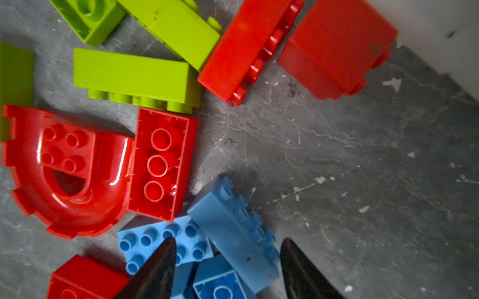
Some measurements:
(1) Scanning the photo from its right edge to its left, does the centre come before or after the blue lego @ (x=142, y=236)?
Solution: before
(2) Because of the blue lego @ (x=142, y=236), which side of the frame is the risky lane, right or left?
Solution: left
